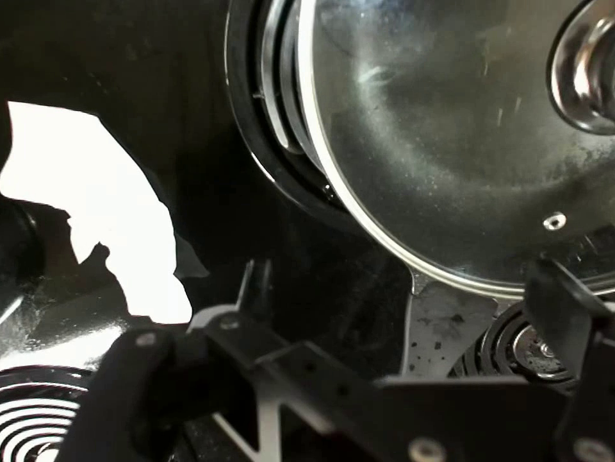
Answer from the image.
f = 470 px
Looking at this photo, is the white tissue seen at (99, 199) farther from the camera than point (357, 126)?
yes

